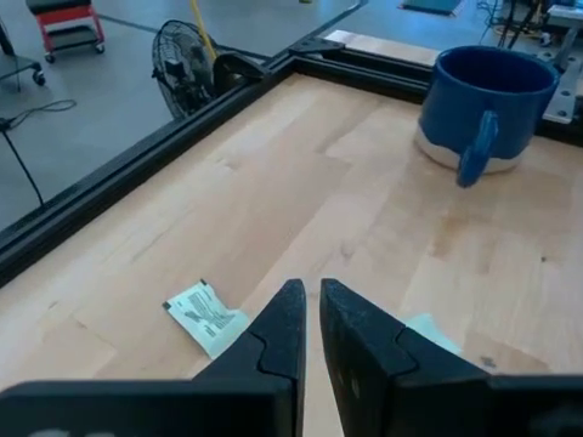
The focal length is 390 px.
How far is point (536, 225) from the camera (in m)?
0.329
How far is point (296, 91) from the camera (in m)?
0.502
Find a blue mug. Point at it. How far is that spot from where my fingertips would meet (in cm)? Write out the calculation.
Where the fingertips would meet: at (309, 291), depth ≈ 11.0 cm
Blue mug: at (497, 126), depth ≈ 32.9 cm
Forward = object depth - fingertip depth = 32.9 - 11.0 = 21.9 cm
Right of the fingertips ≈ 17.9 cm
Down from the fingertips ≈ -10.0 cm
Total distance = sqrt(forward^2 + right^2 + down^2) = sqrt(21.9^2 + 17.9^2 + (-10.0)^2) = 30.0 cm
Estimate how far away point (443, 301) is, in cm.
27.6
